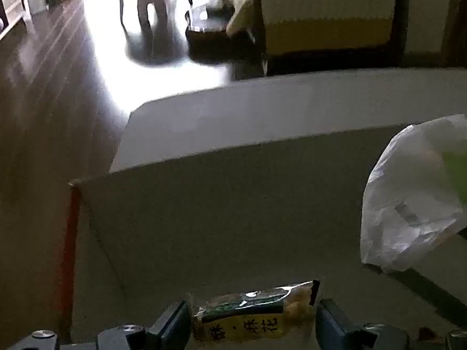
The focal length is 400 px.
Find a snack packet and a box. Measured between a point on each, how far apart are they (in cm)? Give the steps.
Snack packet: at (254, 316), depth: about 14.5 cm
Box: at (235, 185), depth: about 23.5 cm
Gap in the image plane: about 5.7 cm
Depth gap = 23.5 - 14.5 = 9.0 cm
Total distance = sqrt(gap in the image plane^2 + depth gap^2) = sqrt(5.7^2 + 9.0^2) = 10.7 cm
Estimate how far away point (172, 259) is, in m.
0.27
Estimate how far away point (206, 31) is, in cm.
223.2
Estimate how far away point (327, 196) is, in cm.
25.6
